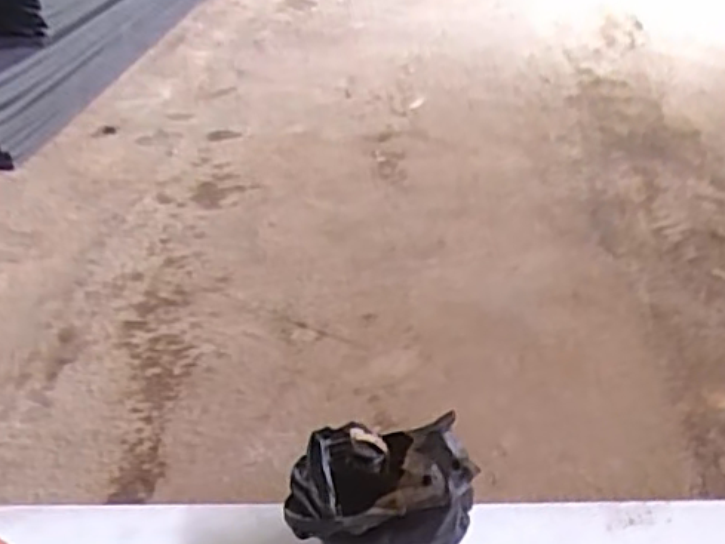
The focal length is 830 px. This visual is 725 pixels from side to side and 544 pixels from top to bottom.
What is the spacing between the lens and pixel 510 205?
52.57 inches

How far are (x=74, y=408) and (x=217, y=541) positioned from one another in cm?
29.1

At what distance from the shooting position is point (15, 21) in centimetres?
154.1

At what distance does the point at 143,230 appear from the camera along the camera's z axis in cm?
131.9

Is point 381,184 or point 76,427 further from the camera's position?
point 381,184

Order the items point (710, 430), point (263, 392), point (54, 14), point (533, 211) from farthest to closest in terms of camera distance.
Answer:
point (54, 14), point (533, 211), point (263, 392), point (710, 430)

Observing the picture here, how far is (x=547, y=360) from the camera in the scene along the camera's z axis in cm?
100.7

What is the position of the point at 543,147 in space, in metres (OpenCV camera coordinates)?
(0.325, -0.215, 1.488)

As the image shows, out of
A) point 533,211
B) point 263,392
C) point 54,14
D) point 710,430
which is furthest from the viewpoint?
point 54,14

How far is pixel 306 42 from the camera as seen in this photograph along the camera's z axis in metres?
2.004

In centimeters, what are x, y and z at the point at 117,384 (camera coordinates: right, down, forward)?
(-28.5, 13.8, 101.0)

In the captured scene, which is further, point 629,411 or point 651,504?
point 629,411

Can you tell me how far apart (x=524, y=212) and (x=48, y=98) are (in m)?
0.830

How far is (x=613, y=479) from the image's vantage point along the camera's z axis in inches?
32.17

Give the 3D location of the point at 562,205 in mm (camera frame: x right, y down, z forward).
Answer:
(321, -103, 1316)

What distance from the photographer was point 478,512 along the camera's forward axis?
784 mm

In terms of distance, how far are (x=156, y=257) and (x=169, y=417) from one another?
35.6 centimetres

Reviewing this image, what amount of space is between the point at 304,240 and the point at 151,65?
809 millimetres

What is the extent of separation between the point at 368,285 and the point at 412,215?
20.1 centimetres

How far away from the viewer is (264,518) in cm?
80.1

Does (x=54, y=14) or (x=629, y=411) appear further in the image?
(x=54, y=14)

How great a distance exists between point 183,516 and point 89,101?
967 millimetres

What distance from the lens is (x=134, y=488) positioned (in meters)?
0.868
